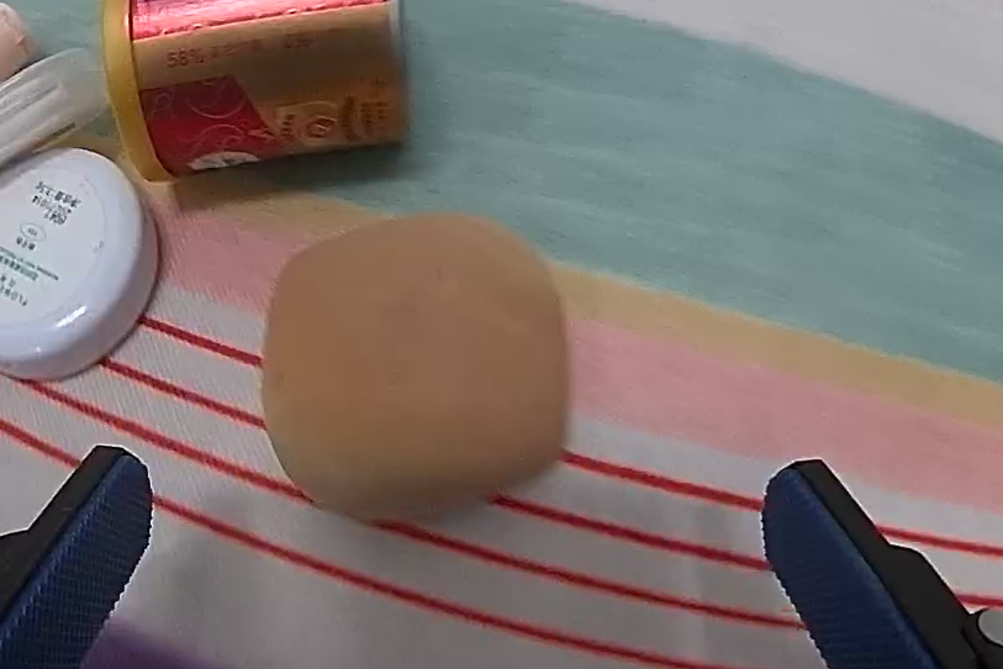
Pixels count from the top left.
To move the view from the round white compact over to the tan rounded sponge, should the camera pan left or right?

right

From the camera's view, which side of the round white compact faces away from the tan rounded sponge, left or right, so a sideways reach there won't hit the tan rounded sponge?

left

